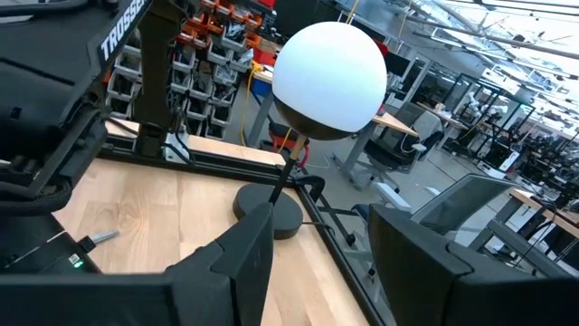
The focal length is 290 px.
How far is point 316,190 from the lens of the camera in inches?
31.15

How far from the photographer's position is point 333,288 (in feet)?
1.722

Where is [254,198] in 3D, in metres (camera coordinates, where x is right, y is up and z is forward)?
(-0.076, -0.071, 0.614)

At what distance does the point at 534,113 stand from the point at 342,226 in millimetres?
4844

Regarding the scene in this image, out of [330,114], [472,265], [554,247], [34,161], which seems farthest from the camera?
[554,247]

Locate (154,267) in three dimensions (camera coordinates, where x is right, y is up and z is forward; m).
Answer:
(-0.196, -0.147, 0.415)

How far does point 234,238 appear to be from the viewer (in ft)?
0.242

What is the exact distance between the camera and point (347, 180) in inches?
124.72

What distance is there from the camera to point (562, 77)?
4746 millimetres

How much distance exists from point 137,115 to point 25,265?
1.431 ft

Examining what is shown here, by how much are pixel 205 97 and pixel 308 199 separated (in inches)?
65.58

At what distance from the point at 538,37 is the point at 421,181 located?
3.417 m

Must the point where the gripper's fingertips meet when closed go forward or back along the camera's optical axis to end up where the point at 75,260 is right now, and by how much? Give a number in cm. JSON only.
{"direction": "forward", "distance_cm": 7.2}

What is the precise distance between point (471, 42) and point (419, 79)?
111.9 cm

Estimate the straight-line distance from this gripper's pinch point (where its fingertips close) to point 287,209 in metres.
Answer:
0.526

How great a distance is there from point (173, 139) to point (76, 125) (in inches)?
19.53

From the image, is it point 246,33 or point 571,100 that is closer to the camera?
point 246,33

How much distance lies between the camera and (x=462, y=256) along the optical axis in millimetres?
64

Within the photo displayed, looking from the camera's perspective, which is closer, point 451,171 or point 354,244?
point 354,244

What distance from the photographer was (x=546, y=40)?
4652 millimetres

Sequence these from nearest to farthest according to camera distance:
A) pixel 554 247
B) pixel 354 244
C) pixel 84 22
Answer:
pixel 84 22 < pixel 354 244 < pixel 554 247

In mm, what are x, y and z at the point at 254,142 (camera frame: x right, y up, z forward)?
(-334, 206, 2712)

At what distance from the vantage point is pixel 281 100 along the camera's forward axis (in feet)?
1.559

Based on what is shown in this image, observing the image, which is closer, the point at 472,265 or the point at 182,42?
the point at 472,265

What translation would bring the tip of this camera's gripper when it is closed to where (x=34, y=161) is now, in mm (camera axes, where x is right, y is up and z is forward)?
(-153, 20, 51)

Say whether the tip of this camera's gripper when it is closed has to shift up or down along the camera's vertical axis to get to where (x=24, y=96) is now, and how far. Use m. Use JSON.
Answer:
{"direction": "up", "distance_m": 0.055}

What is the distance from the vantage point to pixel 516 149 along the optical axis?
16.453 feet
